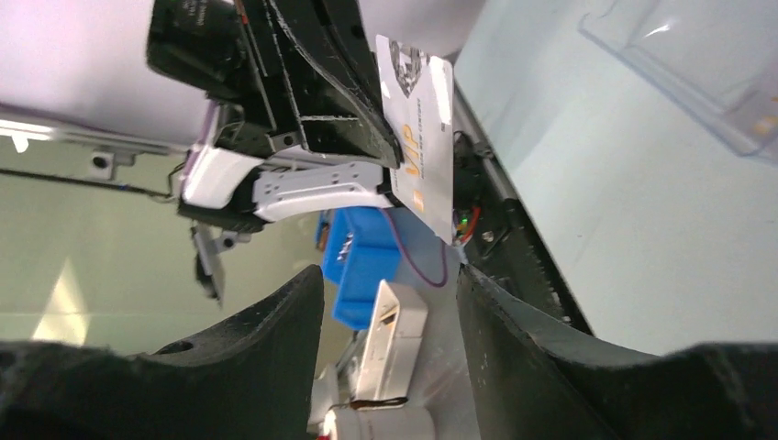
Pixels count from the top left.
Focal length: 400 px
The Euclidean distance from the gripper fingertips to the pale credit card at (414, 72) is 7.8 centimeters.
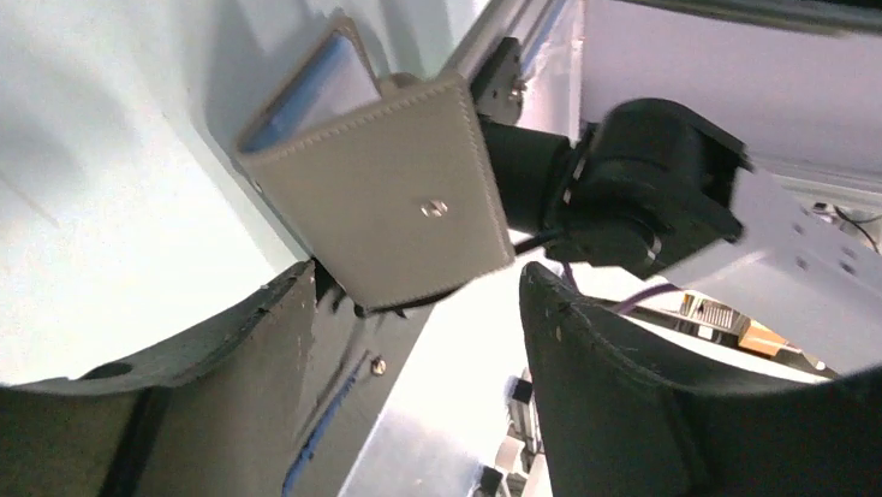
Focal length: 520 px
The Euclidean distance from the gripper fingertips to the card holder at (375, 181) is 4.8 centimeters.
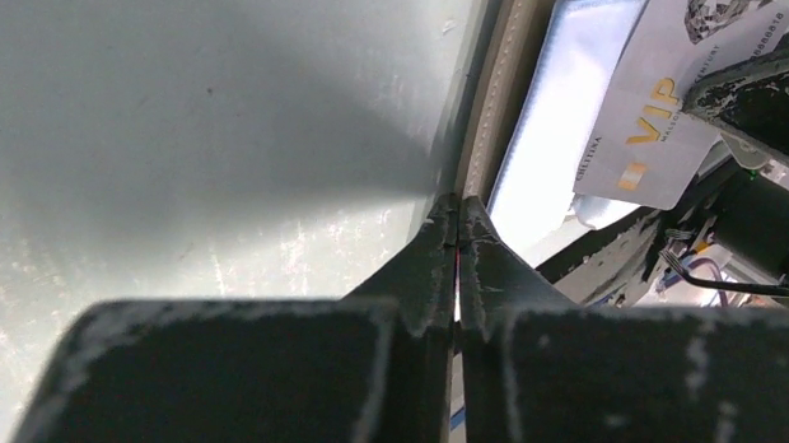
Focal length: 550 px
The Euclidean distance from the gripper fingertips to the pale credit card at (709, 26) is 10.5 centimeters.
